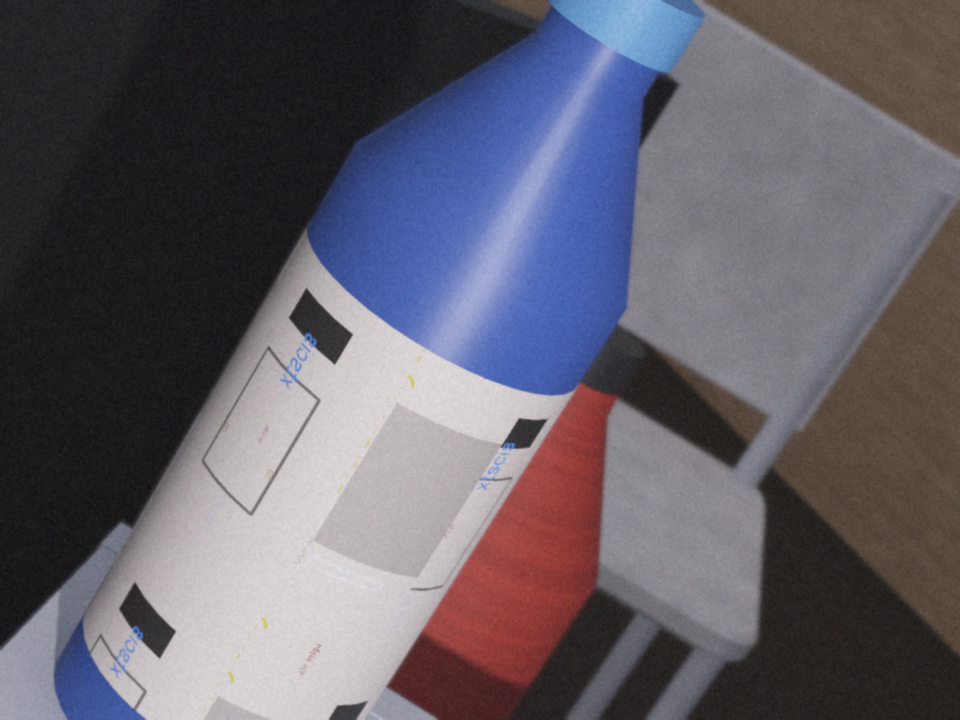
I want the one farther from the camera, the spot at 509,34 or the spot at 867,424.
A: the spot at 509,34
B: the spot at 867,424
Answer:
B
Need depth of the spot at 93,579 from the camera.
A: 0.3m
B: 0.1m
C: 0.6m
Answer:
C
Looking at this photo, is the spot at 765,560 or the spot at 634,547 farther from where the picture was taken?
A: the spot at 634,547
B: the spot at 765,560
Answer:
B
